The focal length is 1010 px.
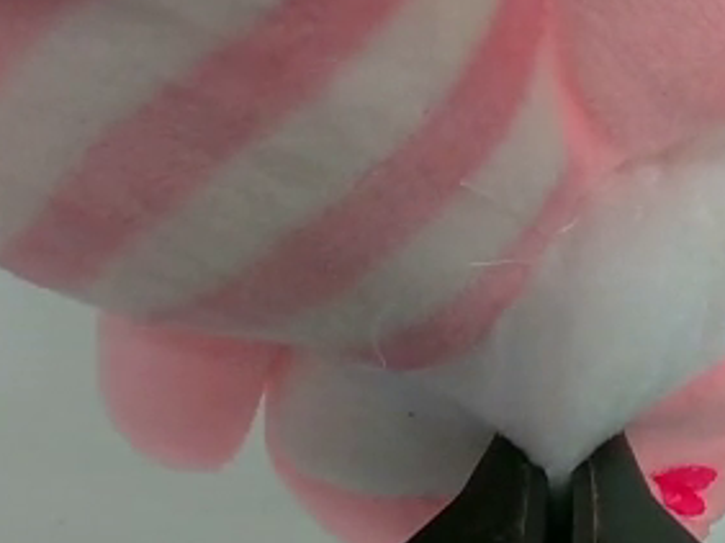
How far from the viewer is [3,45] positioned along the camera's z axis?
0.112m

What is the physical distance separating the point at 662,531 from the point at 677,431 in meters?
0.036

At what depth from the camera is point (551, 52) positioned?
104 millimetres

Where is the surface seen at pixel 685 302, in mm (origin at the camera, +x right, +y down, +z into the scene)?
(37, 4, 112)

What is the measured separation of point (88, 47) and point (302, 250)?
0.030 m

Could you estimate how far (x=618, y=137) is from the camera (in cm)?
10.7

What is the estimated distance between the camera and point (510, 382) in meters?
0.119

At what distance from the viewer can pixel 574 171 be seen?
10.9 centimetres

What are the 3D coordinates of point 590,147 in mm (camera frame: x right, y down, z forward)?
(25, -13, 108)

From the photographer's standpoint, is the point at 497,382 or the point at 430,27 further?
the point at 497,382

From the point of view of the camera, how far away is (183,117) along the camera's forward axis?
112 mm

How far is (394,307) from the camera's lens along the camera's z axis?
120 millimetres

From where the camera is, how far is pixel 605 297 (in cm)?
11.2

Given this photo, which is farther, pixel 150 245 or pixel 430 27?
pixel 150 245

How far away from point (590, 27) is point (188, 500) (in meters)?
0.342

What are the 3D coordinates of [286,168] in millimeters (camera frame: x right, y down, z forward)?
(-8, -11, 111)

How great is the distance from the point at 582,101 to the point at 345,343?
4.4 centimetres

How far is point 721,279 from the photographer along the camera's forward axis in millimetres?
112

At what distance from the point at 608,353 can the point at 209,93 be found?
5.2 cm

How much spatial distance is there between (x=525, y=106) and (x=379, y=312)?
3.1cm
